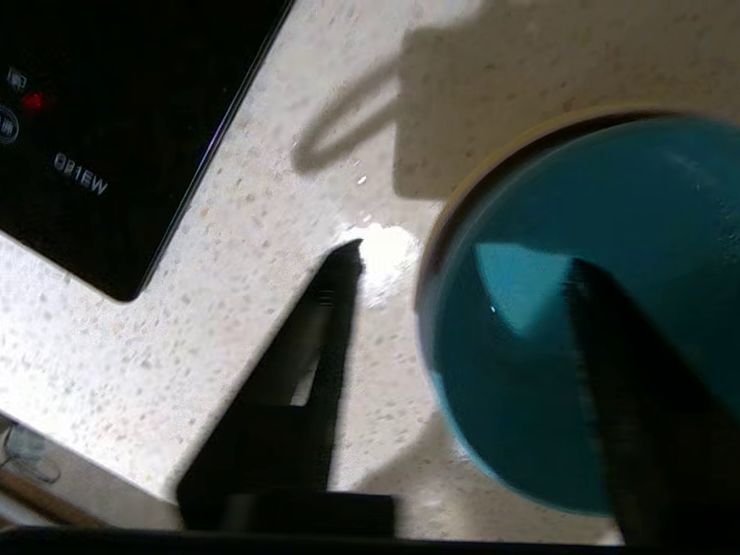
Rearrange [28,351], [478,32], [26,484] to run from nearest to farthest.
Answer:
[478,32] < [28,351] < [26,484]

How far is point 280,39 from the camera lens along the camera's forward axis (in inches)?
7.02

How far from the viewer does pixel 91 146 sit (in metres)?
0.199

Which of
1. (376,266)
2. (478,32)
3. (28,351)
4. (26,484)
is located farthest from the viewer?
(26,484)

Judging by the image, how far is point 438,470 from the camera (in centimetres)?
23.5

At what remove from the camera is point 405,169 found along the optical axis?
18.8 centimetres

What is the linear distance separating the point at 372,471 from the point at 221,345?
0.093 m

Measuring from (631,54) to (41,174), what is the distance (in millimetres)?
222

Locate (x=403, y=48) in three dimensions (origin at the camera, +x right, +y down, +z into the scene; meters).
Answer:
(0.012, -0.078, 0.173)

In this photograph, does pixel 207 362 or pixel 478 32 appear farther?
pixel 207 362

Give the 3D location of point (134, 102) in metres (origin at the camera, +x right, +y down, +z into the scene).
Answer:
(-0.084, -0.063, 0.190)

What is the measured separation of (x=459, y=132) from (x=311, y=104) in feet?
0.179

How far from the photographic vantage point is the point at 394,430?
23.1 centimetres

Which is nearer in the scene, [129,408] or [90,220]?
[90,220]

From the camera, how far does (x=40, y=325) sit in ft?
0.796

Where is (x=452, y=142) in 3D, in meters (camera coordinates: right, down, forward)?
(0.031, -0.049, 0.182)

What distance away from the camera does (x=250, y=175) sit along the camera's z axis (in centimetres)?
19.9

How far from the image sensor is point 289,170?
0.195 meters

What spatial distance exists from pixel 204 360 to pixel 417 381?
9.7cm

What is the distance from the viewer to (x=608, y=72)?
6.47 inches

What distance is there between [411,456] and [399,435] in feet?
0.042

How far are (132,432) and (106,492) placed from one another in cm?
143.0

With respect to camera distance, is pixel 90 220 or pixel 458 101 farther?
pixel 90 220
